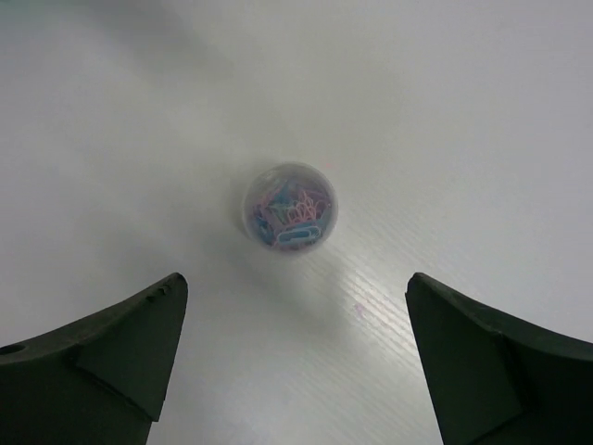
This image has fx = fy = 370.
### i need the depth for the spot at (183, 26)
Approx. 27.0 centimetres

### Let me know whether the spot at (21, 317) is farther from the camera than 20 centimetres. (yes/no)
Yes

### Tell me how far into the scene the spot at (311, 177) sits, measured from the camera.
Approx. 26.3 centimetres

